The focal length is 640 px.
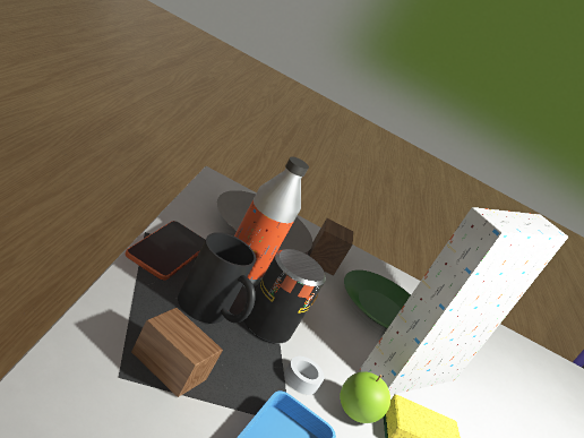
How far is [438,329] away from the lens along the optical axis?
83.6cm

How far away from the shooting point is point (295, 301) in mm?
825

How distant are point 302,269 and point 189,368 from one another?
0.213 meters

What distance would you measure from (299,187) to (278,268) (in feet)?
0.443

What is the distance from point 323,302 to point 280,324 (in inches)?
7.18

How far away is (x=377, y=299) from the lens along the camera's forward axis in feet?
3.594

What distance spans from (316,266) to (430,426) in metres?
0.248

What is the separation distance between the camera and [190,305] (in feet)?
2.702

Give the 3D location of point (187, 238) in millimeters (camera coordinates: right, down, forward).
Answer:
(-157, 29, 967)

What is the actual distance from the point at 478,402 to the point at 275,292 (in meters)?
0.386

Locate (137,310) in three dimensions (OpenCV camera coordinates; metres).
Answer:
(-0.190, 0.113, 0.790)

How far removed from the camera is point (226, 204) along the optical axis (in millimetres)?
1106

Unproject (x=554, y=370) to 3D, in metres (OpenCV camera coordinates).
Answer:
(0.483, 0.280, 1.192)

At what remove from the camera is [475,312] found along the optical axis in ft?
2.859

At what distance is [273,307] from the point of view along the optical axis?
832 mm

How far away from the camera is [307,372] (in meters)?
0.837

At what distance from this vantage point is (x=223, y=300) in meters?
0.819
